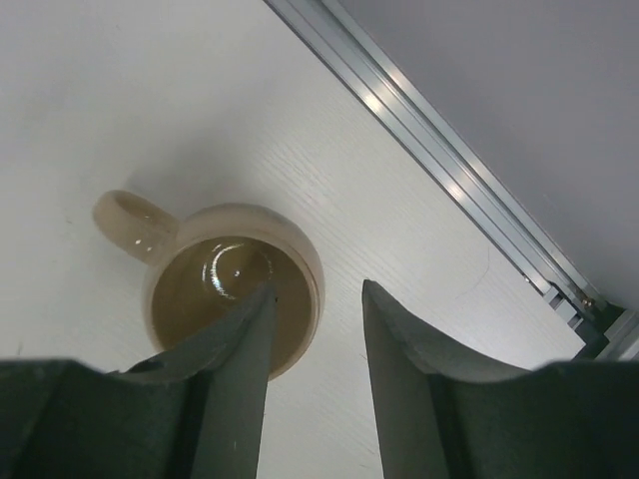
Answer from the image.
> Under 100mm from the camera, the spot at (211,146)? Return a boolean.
False
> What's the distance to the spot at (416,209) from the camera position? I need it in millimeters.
Roughly 293mm from the viewpoint.
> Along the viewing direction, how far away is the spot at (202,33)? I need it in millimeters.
I'd say 251mm.
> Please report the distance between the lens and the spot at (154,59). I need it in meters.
About 0.249m from the camera.
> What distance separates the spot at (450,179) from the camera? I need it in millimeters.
I'd estimate 305mm.
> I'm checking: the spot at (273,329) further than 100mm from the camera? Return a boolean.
True
